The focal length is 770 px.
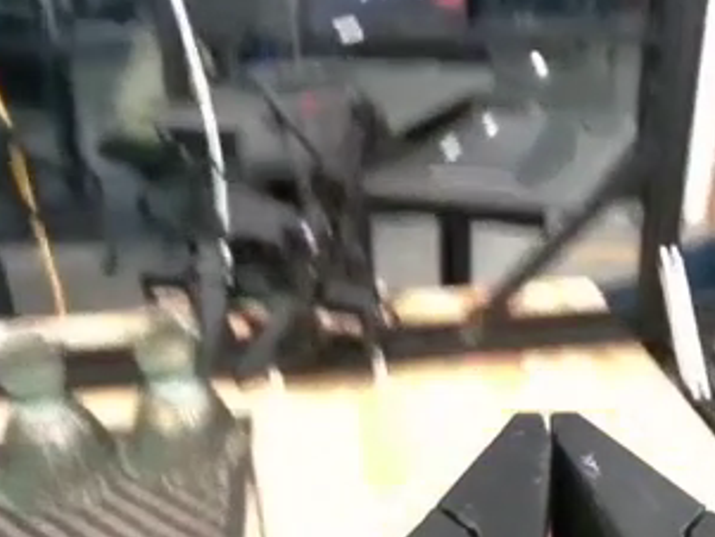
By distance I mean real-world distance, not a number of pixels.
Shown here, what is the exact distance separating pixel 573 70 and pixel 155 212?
71.32 inches

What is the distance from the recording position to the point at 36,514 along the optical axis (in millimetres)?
434

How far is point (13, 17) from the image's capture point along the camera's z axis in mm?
3067

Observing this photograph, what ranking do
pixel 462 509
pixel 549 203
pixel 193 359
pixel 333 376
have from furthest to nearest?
1. pixel 549 203
2. pixel 333 376
3. pixel 193 359
4. pixel 462 509

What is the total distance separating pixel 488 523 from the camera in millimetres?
69

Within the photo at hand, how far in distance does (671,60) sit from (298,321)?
1.333ft

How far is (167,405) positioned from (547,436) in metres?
0.398

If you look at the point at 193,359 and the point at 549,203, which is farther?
the point at 549,203

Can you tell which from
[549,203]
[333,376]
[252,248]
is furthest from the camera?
[549,203]

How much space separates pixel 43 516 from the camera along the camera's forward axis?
17.00 inches

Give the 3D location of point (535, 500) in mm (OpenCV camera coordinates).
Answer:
(18, 23, 74)

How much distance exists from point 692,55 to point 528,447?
0.679 metres

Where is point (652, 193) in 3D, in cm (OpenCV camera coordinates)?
(29.1, -7.4, 73.1)

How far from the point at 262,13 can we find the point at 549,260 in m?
2.054

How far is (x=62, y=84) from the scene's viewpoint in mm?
3151

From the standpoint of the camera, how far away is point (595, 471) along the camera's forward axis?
8.0 centimetres

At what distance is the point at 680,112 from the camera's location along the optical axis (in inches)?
27.19

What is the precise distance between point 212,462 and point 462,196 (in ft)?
2.172

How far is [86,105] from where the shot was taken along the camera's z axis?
3.184 meters

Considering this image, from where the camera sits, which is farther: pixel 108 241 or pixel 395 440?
pixel 108 241

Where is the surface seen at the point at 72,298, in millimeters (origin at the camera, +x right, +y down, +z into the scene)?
(-980, 109, 2852)

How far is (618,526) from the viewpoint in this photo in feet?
0.221

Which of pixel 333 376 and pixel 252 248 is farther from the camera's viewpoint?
pixel 333 376
